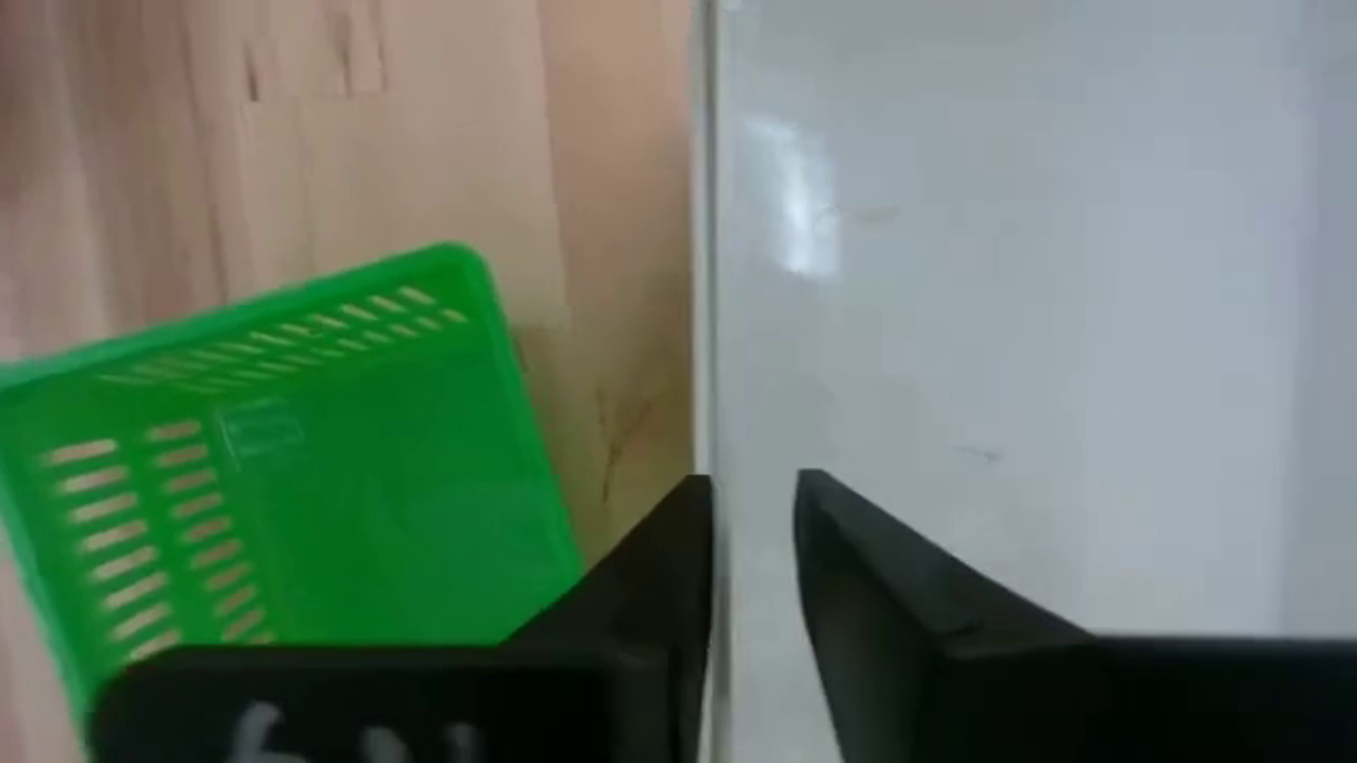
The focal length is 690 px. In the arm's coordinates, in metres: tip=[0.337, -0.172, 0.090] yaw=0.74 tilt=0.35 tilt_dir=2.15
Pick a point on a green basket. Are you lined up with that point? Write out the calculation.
Green basket: at (280, 484)
Where the gripper would land: (698, 439)
Gap right in the picture ≈ -0.128 m
Gap up in the picture ≈ -0.013 m
Picture right, in the arm's axes = (cos(yaw), sin(yaw)) = (cos(0.74), sin(0.74)) = (0.738, 0.674)
Picture up, in the arm's axes = (-sin(yaw), cos(yaw)) = (-0.674, 0.738)
Move = gap right × picture right + gap up × picture up = -0.128 × (0.738, 0.674) + (-0.013) × (-0.674, 0.738) = (-0.086, -0.096) m
Goal = tip + move = (0.337, -0.172) + (-0.086, -0.096) = (0.251, -0.268) m
Distance to move = √((-0.086)² + (-0.096)²) = 0.129 m
Lined up (within 0.02 m)? 0.129 ≥ 0.02, so no
